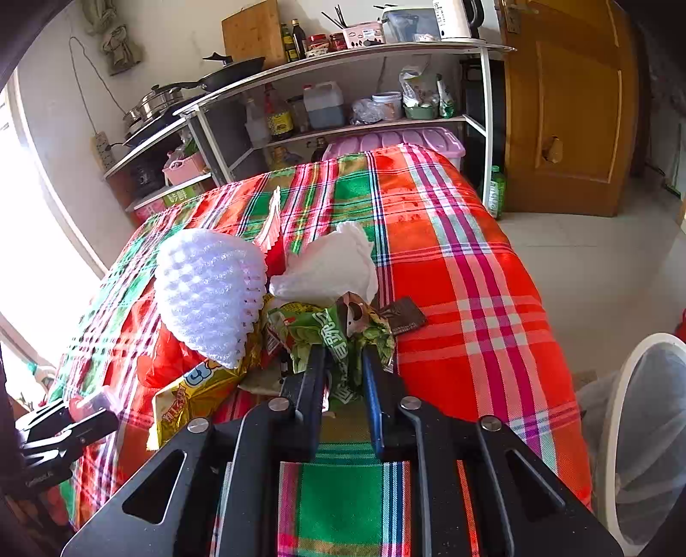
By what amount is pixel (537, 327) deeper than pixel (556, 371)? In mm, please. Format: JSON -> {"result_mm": 21}
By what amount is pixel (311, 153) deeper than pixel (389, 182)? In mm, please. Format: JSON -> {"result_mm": 870}
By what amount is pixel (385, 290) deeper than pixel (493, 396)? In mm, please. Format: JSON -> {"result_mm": 66}
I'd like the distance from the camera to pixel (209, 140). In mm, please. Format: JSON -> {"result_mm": 802}
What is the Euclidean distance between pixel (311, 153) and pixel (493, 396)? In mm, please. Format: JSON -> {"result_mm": 1282}
